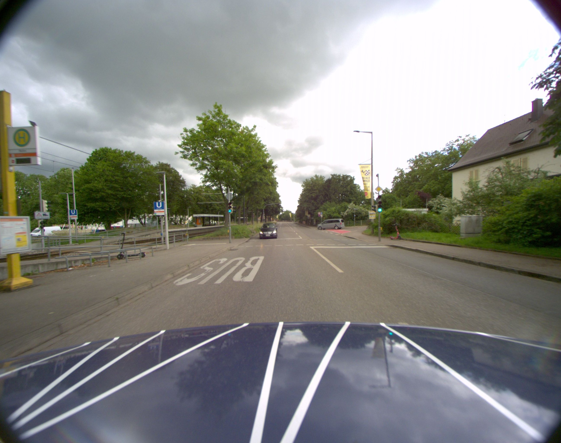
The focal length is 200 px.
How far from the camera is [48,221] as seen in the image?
62349 mm

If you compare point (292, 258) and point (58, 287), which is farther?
point (292, 258)

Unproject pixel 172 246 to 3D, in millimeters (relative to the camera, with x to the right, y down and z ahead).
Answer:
(-8939, 1857, 16142)

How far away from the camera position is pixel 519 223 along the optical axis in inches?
325

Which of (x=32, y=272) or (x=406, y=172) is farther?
(x=406, y=172)

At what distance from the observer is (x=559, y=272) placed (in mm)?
5618

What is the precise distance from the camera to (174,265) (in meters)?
7.67

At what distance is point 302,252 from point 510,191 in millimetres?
13398

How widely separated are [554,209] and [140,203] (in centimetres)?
3771

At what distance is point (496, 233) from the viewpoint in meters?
9.59

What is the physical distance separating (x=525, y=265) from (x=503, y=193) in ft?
29.9

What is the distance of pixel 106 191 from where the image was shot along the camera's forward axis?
74.2 feet

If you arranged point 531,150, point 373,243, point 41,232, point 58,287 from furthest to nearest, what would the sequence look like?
point 41,232
point 531,150
point 373,243
point 58,287

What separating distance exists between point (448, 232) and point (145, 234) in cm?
3189

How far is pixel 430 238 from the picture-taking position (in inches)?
521

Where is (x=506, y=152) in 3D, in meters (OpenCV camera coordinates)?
(21.28, -6.75, 18.65)

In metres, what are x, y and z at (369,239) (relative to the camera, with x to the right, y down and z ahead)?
(7.84, 1.40, 17.61)

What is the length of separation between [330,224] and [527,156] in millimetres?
23944

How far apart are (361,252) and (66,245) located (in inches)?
993

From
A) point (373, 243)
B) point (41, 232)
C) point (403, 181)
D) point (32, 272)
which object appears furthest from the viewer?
point (403, 181)

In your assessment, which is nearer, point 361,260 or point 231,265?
point 231,265

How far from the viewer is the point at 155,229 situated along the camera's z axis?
30.4 meters

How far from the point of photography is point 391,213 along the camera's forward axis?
58.8ft
